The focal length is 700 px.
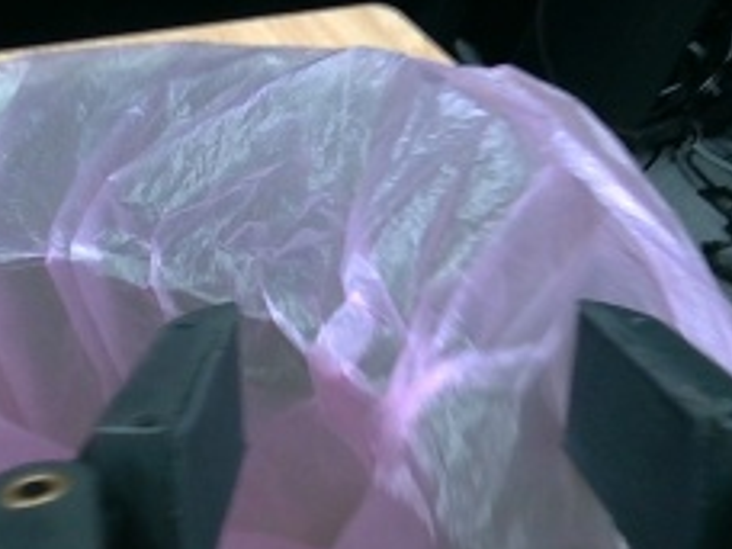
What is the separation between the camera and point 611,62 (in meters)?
1.586

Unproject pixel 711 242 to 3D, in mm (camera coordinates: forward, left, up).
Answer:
(1594, -777, 71)

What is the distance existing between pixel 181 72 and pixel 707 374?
0.139 m

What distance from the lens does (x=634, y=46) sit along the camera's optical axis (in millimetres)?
1550

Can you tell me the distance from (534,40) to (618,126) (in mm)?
284

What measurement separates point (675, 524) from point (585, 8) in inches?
64.95

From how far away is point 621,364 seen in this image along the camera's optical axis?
0.274ft

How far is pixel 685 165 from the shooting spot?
180.0 centimetres

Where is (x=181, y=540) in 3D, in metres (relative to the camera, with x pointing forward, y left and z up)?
(0.066, 0.018, -0.026)

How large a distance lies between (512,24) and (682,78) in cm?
46.2

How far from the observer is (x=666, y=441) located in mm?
73

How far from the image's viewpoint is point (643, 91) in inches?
63.02

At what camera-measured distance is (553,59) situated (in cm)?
163.2

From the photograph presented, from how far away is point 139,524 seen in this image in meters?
0.066

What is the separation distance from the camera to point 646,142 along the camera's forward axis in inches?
68.56

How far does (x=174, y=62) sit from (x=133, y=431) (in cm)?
12.8

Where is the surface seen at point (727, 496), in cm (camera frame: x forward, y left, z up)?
(6.7, -3.5, -2.2)
